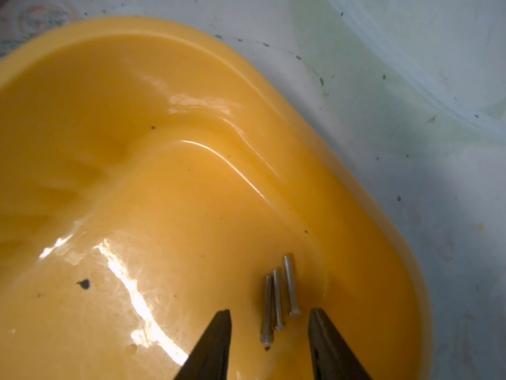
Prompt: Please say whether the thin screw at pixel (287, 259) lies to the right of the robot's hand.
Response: yes

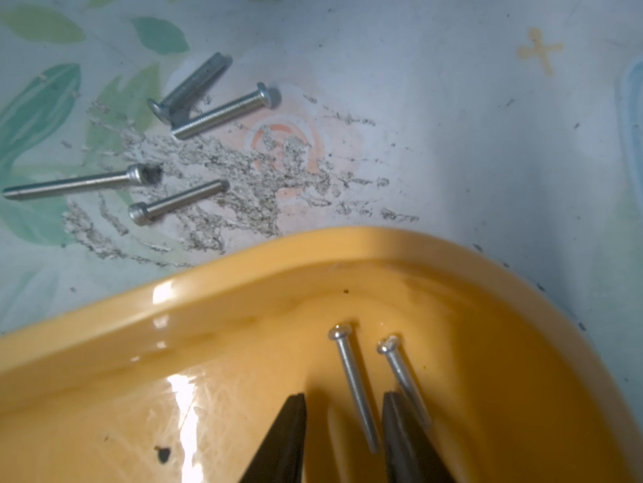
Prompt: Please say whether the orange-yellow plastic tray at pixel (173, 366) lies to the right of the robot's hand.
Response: no

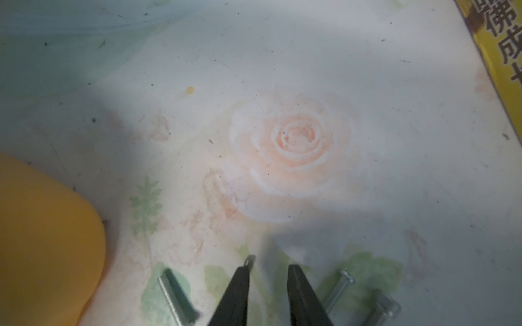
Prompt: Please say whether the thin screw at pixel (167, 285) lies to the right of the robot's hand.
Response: no

